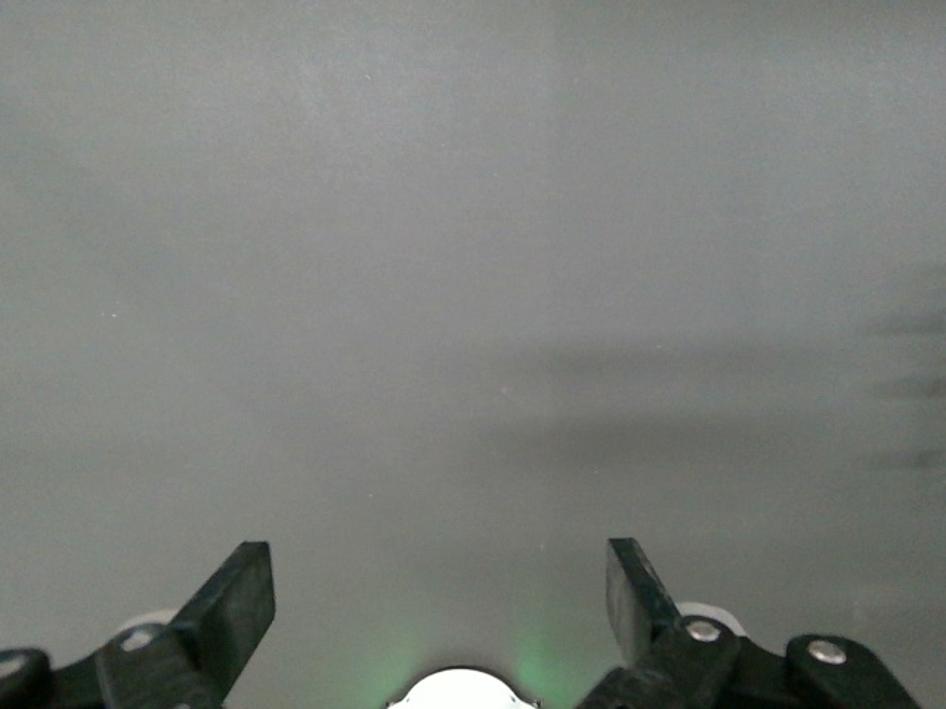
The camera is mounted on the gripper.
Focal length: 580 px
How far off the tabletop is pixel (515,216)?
0.0 cm

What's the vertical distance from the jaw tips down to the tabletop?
40.3 cm

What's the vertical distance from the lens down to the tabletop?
54.5 cm

